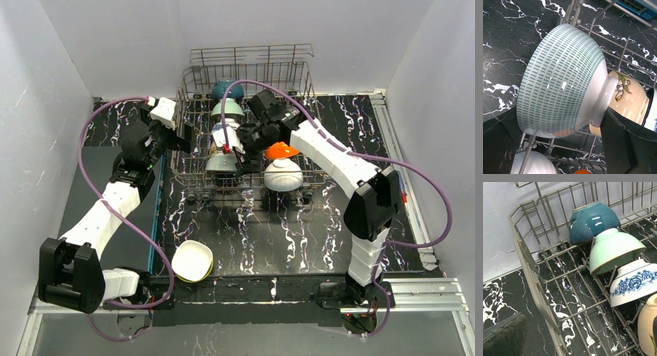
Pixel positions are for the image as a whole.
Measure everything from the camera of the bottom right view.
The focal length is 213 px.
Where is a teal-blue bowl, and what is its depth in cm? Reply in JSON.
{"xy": [593, 221], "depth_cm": 44.0}
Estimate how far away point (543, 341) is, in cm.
41.5
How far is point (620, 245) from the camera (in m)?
0.38
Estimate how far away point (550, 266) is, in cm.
52.3
